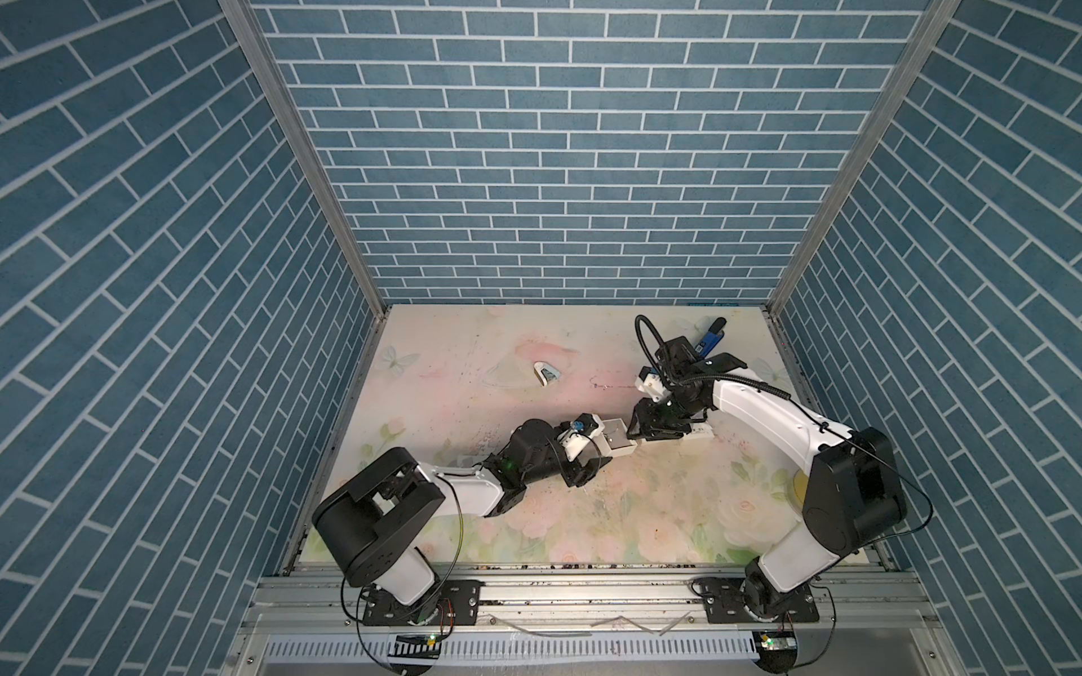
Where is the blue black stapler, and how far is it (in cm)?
(715, 334), 111.9 cm
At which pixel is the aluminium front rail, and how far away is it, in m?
(870, 598), 0.774 m
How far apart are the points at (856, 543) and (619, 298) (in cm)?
89.4
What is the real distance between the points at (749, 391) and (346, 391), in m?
0.981
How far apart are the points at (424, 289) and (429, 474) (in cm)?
82.4
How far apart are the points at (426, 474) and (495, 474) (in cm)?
18.5
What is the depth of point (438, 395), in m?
1.048
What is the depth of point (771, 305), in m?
1.264
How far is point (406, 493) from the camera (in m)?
0.506
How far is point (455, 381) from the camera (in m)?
1.069
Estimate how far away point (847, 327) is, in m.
0.973
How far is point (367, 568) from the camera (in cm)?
44.0
